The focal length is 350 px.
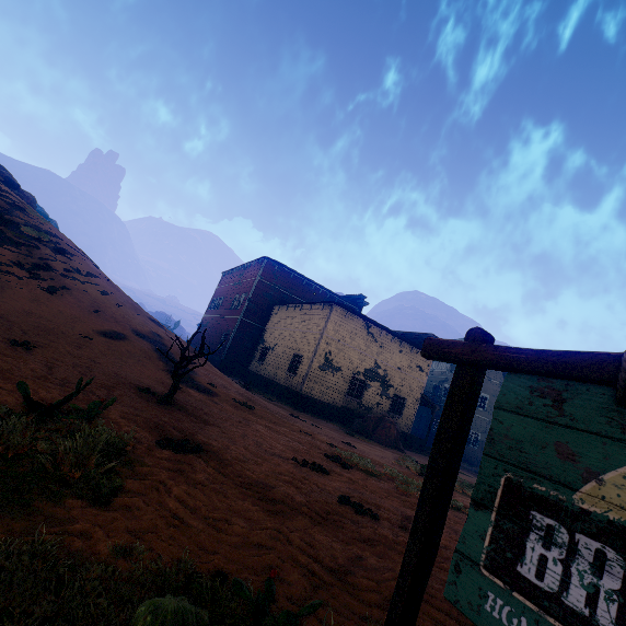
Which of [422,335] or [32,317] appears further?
[422,335]

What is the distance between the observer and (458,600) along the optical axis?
158 centimetres

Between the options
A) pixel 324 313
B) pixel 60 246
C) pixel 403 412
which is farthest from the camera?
pixel 403 412

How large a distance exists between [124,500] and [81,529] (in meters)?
0.65

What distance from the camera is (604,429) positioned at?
140cm

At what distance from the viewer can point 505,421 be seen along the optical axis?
68.4 inches

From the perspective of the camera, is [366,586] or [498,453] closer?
[498,453]

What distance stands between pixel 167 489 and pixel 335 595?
2049mm

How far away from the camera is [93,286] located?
16.7 m

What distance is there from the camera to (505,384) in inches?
71.5

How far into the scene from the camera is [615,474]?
131 centimetres

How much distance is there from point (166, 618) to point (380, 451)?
52.4 feet

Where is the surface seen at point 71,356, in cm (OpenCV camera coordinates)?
(-633, 115, 933)

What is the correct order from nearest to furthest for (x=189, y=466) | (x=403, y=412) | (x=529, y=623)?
1. (x=529, y=623)
2. (x=189, y=466)
3. (x=403, y=412)

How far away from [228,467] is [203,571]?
8.75 feet

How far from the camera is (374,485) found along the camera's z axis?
27.0ft

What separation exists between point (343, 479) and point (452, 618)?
13.6 ft

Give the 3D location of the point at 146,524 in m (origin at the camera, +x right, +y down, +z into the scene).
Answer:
(-1.43, 1.83, 3.03)

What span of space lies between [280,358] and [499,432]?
24.7 meters

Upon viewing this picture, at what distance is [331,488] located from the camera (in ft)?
21.0

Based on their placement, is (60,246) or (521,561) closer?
(521,561)

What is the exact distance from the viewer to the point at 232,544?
3276 mm

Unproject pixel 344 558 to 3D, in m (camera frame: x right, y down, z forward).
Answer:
(0.35, 2.72, 3.85)
